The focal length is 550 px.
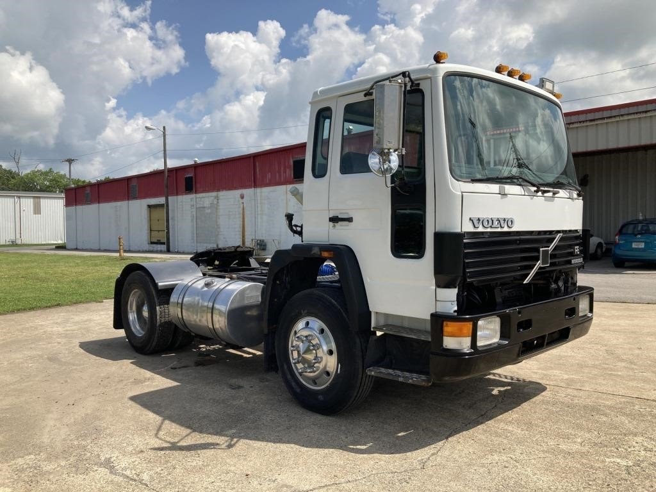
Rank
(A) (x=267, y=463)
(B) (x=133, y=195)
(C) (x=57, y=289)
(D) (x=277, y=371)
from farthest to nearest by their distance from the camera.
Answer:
(B) (x=133, y=195)
(C) (x=57, y=289)
(D) (x=277, y=371)
(A) (x=267, y=463)

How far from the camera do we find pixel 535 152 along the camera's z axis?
454 centimetres

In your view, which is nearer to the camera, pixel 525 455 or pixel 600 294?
pixel 525 455

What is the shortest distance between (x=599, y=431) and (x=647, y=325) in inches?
186

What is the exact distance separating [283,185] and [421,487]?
24195 mm

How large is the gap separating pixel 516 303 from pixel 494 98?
5.25 feet

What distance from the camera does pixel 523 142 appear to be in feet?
14.5

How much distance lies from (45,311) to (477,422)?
28.6 ft

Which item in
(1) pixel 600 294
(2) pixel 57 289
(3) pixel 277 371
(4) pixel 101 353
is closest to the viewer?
(3) pixel 277 371

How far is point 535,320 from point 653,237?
1479cm

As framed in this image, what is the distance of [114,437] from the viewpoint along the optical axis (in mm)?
4180

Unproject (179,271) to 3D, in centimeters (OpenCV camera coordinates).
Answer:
(-184, 32, 687)

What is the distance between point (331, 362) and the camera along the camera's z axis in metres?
4.45

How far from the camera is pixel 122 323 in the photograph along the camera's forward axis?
286 inches

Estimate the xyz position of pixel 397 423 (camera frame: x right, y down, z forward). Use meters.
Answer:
(0.55, 1.41, 4.38)

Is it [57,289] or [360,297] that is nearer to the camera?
[360,297]

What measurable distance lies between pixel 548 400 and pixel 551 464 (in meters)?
1.39

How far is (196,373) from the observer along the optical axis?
19.7 feet

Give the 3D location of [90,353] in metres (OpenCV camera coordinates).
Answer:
(-2.99, 1.35, 6.96)

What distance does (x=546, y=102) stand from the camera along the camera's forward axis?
489 centimetres

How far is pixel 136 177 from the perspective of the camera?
128 feet

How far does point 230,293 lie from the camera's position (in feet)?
18.7

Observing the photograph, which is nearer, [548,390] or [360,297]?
[360,297]
